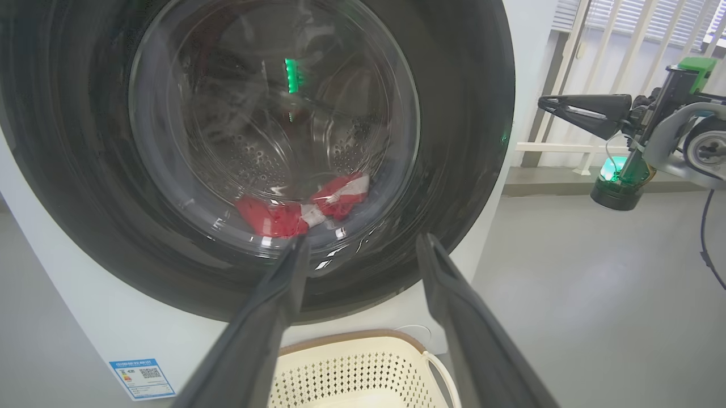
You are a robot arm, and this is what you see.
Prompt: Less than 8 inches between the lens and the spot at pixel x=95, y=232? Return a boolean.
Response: False

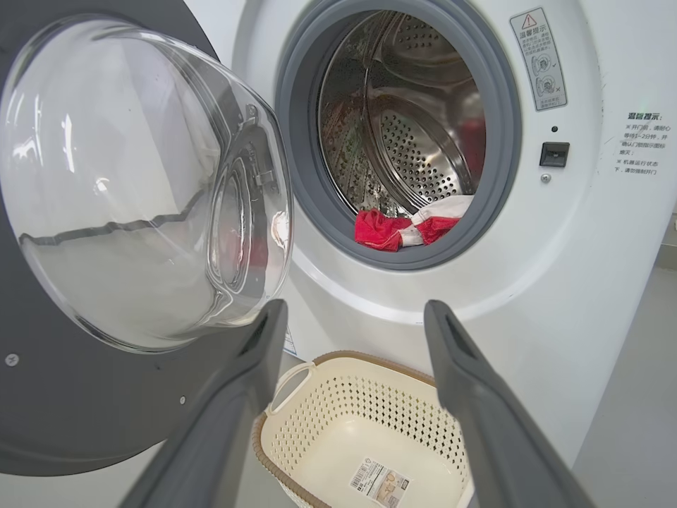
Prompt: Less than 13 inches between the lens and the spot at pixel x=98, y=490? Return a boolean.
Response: False

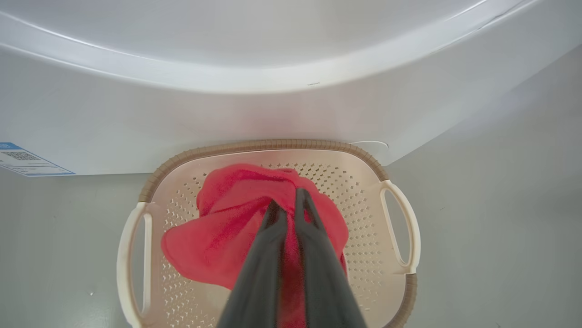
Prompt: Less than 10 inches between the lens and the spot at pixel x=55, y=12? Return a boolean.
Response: True

